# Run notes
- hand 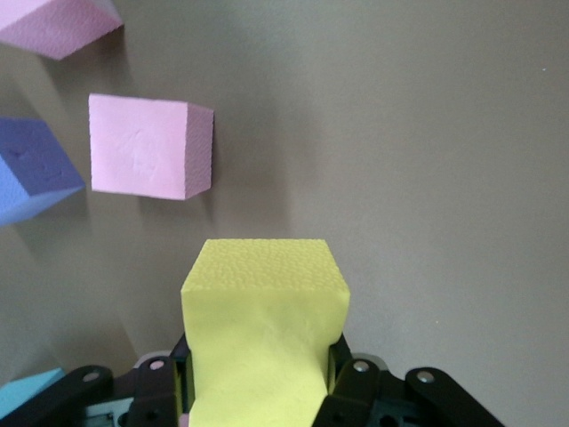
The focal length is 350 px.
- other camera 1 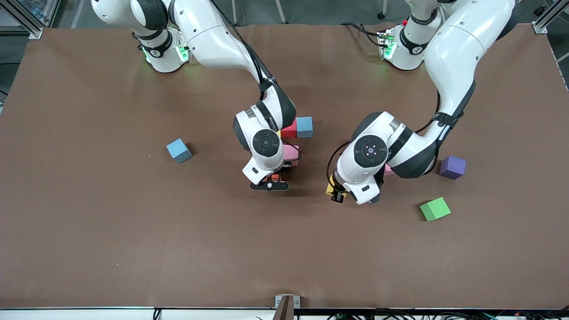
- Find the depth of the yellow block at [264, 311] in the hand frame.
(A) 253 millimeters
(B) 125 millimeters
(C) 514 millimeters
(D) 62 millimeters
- B
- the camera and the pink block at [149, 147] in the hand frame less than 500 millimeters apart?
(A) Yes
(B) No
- A
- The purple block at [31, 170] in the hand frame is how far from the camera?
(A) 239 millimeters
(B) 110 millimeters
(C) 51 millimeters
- A
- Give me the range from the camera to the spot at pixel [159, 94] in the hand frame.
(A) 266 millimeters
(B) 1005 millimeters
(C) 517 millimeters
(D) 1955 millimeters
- A
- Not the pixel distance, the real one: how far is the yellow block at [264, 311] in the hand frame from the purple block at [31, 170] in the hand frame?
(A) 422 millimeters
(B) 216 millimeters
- B
